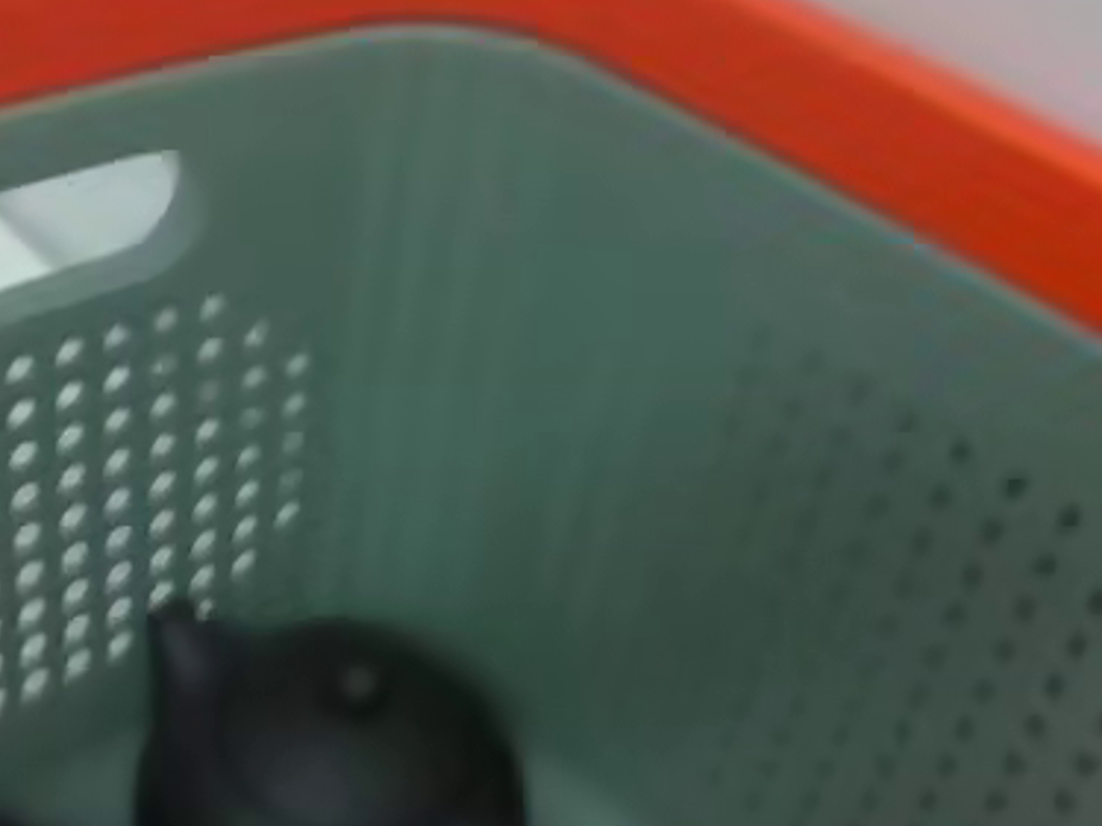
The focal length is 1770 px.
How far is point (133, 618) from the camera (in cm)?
38.2
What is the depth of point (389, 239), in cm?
35.2
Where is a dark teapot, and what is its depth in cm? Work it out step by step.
Position in the image: (312, 751)
Opposite edges: (138, 781), (525, 811)
Apparent span = √((525 − 138)² + (811 − 781)²) = 388 px
Physical span ≈ 8.1 cm
Distance = focal length × physical span ÷ apparent span = 1770 × 8.1 ÷ 388 = 37.0 cm
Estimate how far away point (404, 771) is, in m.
0.356
